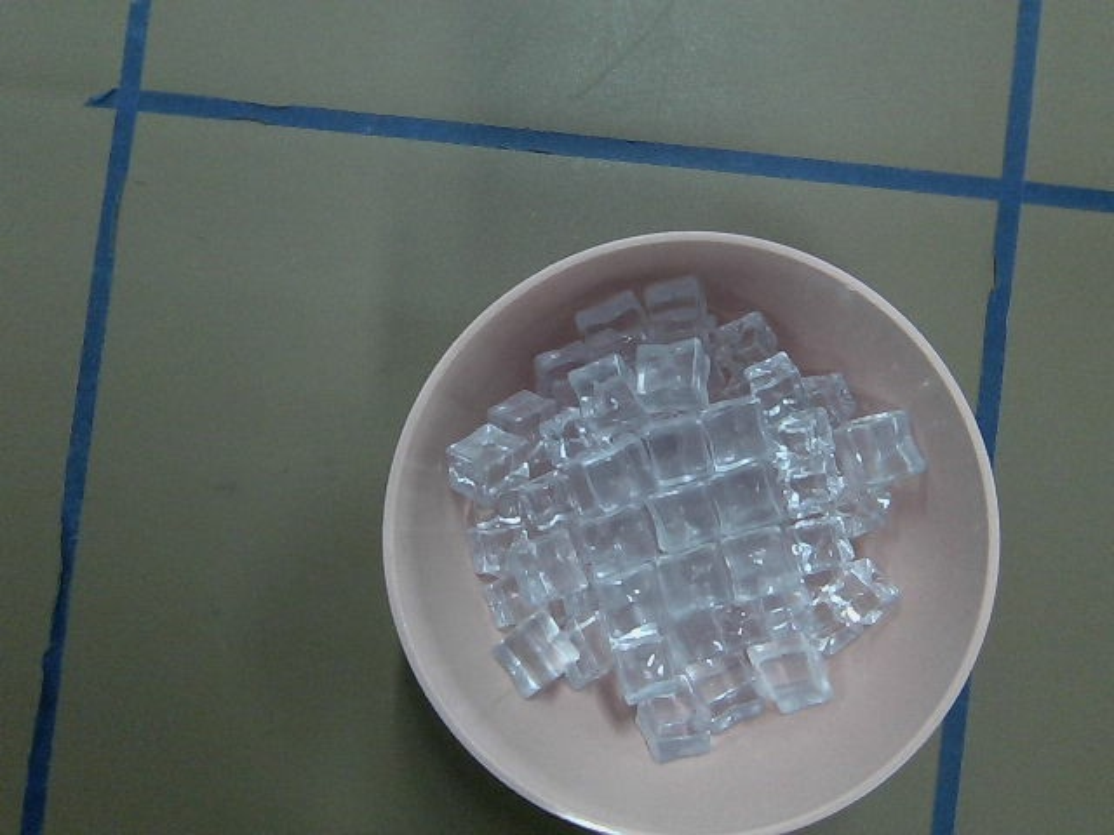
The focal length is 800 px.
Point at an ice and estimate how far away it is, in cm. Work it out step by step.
Pixel: (535, 653)
Edges: (508, 673), (561, 633)
Apparent span = √((561 - 508)² + (673 - 633)²) = 66 px
Physical span ≈ 2.5 cm
Distance from the camera = focal length · physical span / apparent span = 800 · 2.5 / 66 = 30.3 cm
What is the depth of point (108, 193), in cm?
36.9
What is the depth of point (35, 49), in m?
0.37
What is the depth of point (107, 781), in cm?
36.4
